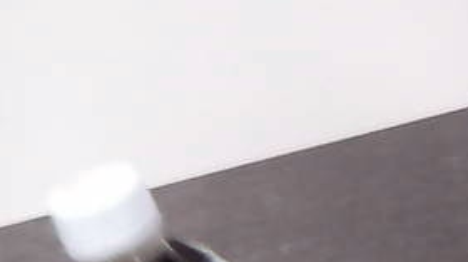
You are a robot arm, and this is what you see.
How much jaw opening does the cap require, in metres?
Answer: 0.031
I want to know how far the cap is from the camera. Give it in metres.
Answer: 0.226
